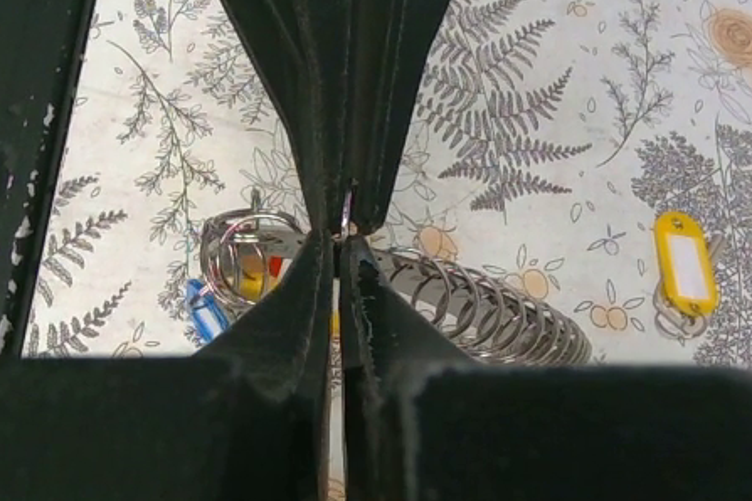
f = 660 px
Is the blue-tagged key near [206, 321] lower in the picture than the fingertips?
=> yes
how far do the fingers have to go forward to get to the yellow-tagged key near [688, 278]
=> 6.1 centimeters
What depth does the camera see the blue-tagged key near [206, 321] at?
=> 24.0 centimeters
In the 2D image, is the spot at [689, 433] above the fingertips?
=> no
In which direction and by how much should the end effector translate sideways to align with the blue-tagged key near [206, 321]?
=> left 4.9 centimeters
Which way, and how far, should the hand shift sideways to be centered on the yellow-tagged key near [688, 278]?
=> right 14.8 centimeters
